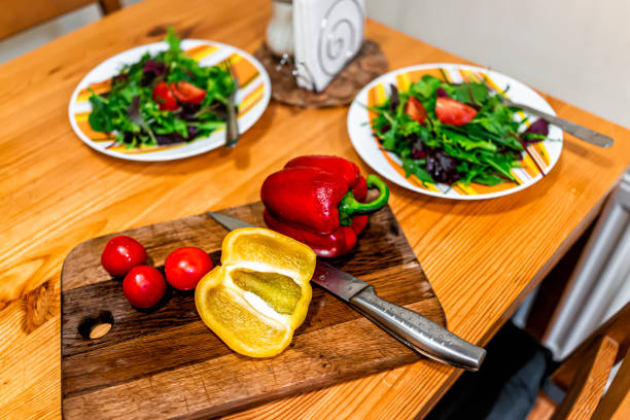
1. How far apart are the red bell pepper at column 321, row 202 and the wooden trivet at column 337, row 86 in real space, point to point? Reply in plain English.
It comes to 240 mm.
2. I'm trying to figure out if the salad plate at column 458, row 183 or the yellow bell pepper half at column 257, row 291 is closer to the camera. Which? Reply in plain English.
The yellow bell pepper half is closer to the camera.
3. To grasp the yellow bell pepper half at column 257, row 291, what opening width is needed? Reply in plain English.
Best guess: 82 mm.
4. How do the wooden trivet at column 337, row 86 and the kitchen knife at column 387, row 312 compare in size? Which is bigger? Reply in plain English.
The kitchen knife comes out bigger.
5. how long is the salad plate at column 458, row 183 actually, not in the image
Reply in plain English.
It comes to about 206 mm.
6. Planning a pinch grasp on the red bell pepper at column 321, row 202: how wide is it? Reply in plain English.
Roughly 82 mm.
